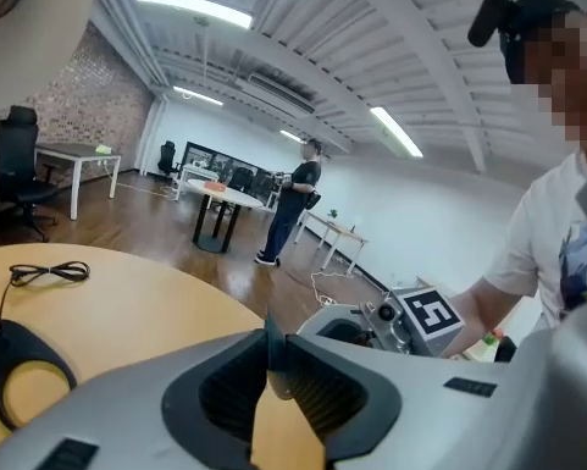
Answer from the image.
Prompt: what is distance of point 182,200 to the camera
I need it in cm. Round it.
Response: Maybe 367 cm.

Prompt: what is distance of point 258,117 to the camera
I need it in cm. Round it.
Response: Maybe 481 cm.

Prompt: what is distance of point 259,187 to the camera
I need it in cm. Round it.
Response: Maybe 592 cm.

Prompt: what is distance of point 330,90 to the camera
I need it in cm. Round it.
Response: Maybe 250 cm.

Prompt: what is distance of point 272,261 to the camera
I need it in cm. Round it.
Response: Maybe 264 cm.

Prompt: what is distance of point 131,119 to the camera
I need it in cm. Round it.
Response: Maybe 293 cm.

